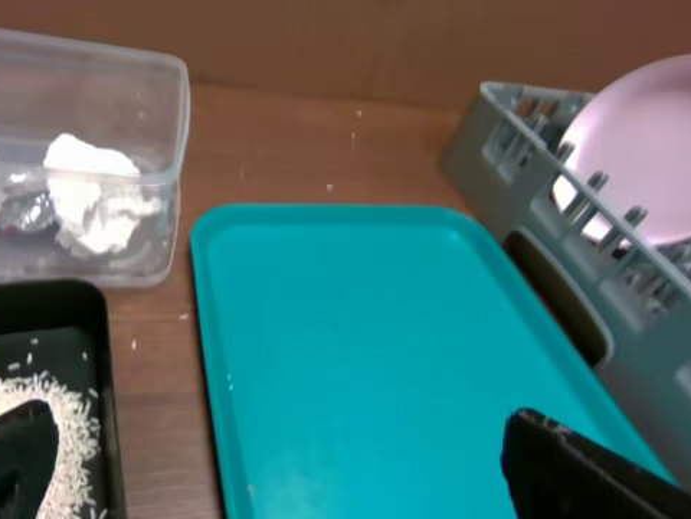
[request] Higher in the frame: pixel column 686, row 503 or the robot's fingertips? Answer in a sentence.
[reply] In the frame, the robot's fingertips appear higher than pixel column 686, row 503.
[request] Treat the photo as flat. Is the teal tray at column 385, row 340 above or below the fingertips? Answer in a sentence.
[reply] The teal tray at column 385, row 340 appears above the fingertips in the photo.
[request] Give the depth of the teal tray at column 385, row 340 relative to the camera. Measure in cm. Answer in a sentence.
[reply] It's roughly 36.9 centimeters from the lens.
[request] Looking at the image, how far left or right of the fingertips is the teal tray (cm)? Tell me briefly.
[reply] Roughly 8.2 centimeters right for the teal tray.
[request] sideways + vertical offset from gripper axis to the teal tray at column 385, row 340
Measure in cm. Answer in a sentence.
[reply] It's 8.2 centimeters right and 14.7 centimeters down.
